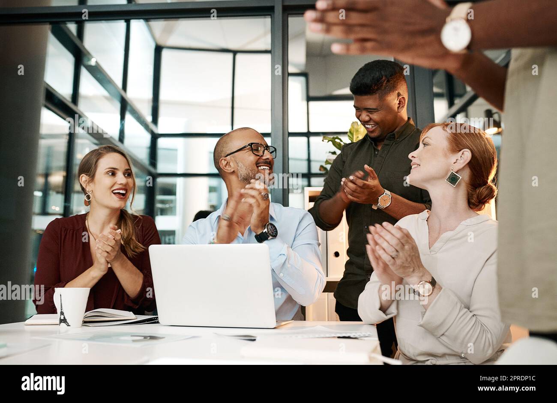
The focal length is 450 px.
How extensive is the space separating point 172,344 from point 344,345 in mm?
414

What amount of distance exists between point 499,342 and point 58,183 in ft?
8.94

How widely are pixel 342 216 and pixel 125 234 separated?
110cm

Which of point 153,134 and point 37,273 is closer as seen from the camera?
point 37,273

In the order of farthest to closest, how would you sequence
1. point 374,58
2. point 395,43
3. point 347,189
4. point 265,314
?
point 374,58, point 347,189, point 265,314, point 395,43

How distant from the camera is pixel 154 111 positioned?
2.97 m

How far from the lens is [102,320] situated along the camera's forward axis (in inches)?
64.9

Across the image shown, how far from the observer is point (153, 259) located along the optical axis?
58.5 inches

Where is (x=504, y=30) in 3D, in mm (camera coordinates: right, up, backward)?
(394, 299, -789)

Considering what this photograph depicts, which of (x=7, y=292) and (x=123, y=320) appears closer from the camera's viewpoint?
(x=123, y=320)

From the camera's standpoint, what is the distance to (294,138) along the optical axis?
2898mm

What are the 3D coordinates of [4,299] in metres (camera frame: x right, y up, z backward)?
(-1.84, -0.66, -3.04)

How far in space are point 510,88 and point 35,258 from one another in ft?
9.90

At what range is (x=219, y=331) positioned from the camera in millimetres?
1353

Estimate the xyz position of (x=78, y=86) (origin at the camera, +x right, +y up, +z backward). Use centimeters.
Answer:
(-135, 78, -305)

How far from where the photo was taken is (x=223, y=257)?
4.58ft

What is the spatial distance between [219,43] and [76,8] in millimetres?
966

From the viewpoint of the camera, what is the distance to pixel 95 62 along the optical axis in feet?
10.1

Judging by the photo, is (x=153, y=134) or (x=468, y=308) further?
(x=153, y=134)

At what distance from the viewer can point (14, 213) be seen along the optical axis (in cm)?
298

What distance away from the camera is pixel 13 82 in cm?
307

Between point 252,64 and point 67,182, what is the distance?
4.73ft

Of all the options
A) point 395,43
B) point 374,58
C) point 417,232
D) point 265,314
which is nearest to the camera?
point 395,43
